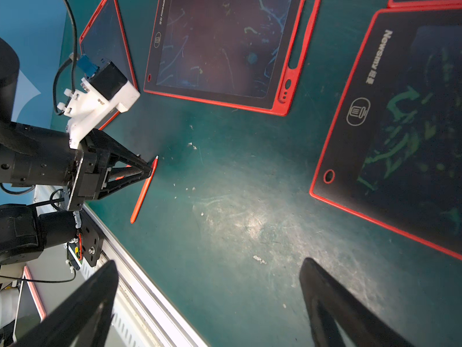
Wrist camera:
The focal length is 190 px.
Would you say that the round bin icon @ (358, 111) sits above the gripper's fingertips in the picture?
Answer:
Yes.
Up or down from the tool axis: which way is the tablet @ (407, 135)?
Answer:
In the gripper's own frame, pointing straight at the tablet @ (407, 135) requires the gripper to move up.
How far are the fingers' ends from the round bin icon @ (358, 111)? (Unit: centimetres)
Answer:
About 16.2 centimetres from the round bin icon @ (358, 111).
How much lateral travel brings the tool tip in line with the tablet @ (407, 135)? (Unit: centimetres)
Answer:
Roughly 14.1 centimetres to the right.
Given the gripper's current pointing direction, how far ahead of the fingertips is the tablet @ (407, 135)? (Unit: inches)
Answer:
It's 2.9 inches.
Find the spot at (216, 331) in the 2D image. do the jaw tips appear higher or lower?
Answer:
In the 2D image, the jaw tips appear higher than the spot at (216, 331).
